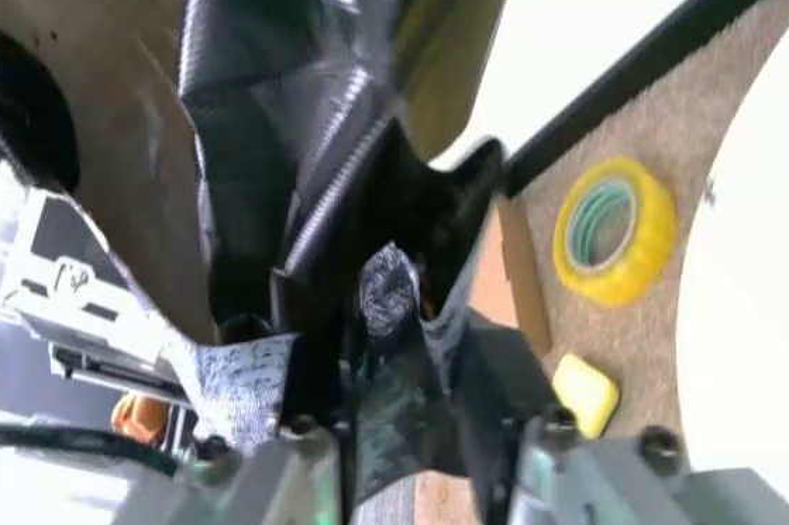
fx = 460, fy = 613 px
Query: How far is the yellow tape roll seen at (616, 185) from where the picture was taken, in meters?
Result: 0.498 meters
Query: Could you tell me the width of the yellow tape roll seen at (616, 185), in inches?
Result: 4.8 inches
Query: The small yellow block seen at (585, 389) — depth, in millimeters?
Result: 487 millimeters
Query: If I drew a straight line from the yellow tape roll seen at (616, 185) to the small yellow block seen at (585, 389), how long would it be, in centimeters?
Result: 17.1 centimeters
